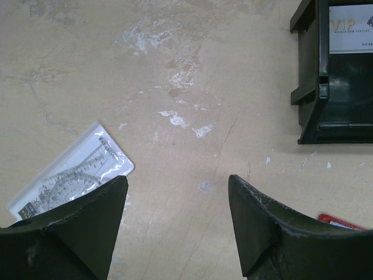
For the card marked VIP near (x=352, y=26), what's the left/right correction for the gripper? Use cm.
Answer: right: 20.3
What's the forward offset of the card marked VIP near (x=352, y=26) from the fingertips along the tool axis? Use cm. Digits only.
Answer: 19.6
